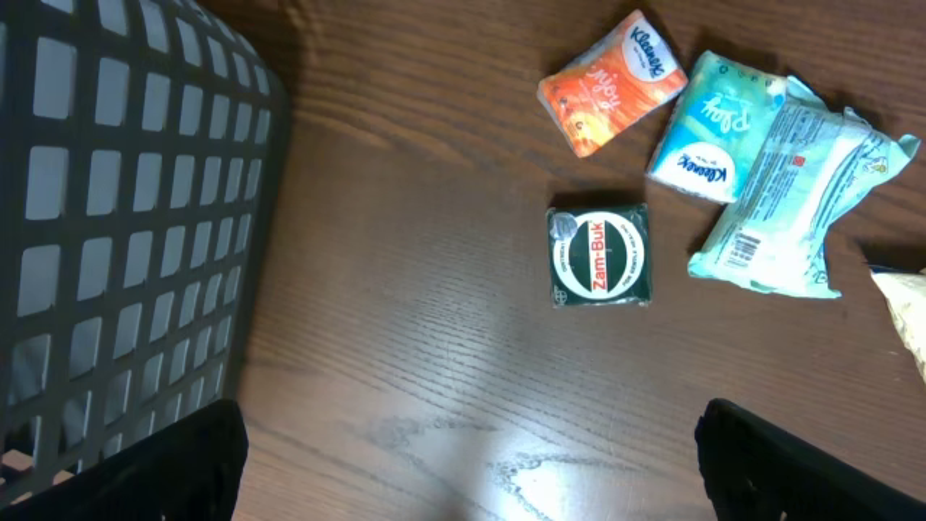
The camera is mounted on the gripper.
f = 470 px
Which way would a fan aimed from the white-green wipes pack seen at (828, 158) at the orange Kleenex pack seen at (625, 77) push the air, left or right as seen by the camera?
A: right
B: left
B
With y measured upward from the image's bottom edge, is the y of the white-green wipes pack seen at (828, 158) less than the y of the orange Kleenex pack seen at (625, 77)?
A: yes
B: no
A
If you extend the line from the white-green wipes pack seen at (828, 158) through the orange Kleenex pack seen at (625, 77) beyond the orange Kleenex pack seen at (625, 77), does it keep heading right or left horizontally?
A: right
B: left
B
